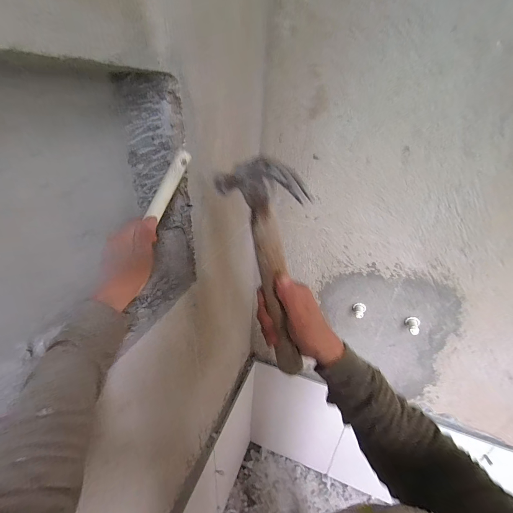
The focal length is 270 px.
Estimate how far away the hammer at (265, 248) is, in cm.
34.7
